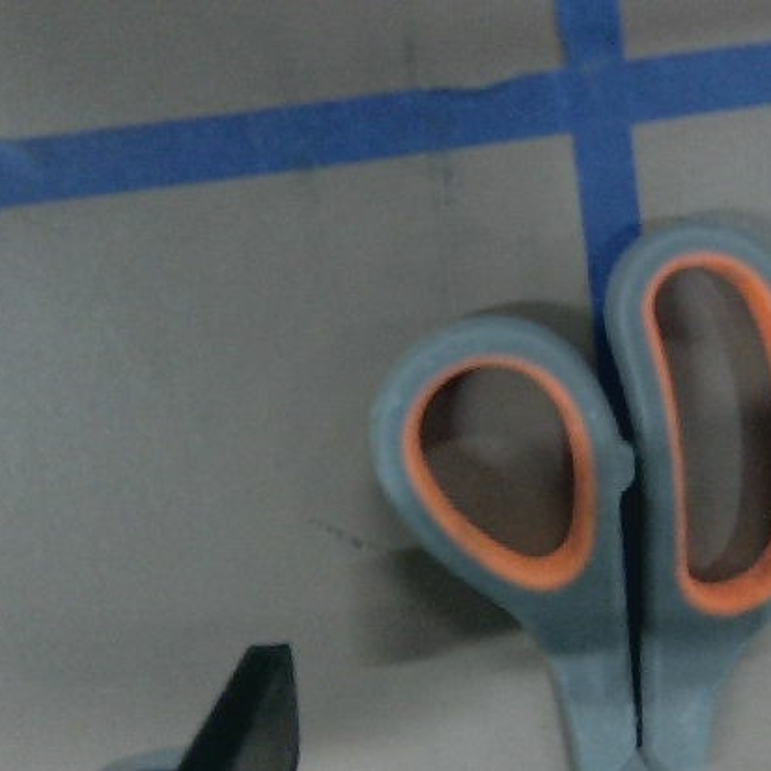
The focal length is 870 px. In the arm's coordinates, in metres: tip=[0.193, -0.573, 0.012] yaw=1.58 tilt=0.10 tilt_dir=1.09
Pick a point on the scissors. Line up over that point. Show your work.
Scissors: pixel (639, 672)
Going straight down, the gripper lands at: (557, 655)
Offset right in the image ≈ 0.017 m
Offset up in the image ≈ -0.007 m
Image right, in the arm's axes = (cos(yaw), sin(yaw)) = (cos(1.58), sin(1.58)) = (-0.009, 1.000)
Image up, in the arm's axes = (-sin(yaw), cos(yaw)) = (-1.000, -0.009)
Move = offset right × image right + offset up × image up = 0.017 × (-0.009, 1.000) + (-0.007) × (-1.000, -0.009) = (0.007, 0.017) m
New position = tip + move = (0.193, -0.573) + (0.007, 0.017) = (0.200, -0.556) m
Length of the move = √(0.007² + 0.017²) = 0.018 m
Lined up before moving (within 0.02 m)? 0.018 < 0.02, so yes
